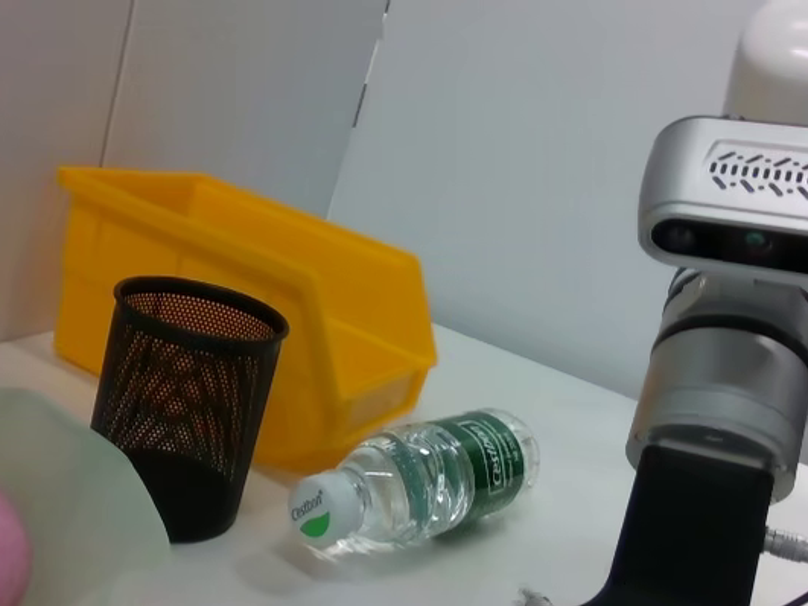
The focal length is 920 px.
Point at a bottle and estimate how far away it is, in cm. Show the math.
Location: (419, 478)
Endpoints: (392, 427), (434, 537)
Apparent size = sqrt((434 - 392)^2 + (537 - 427)^2) = 118 px
Real size ≈ 6.0 cm
Distance from the camera = focal length * real size / apparent size = 920 * 6.0 / 118 = 46.8 cm
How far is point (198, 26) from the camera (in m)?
0.658
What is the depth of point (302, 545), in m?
0.464
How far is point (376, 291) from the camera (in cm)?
61.1
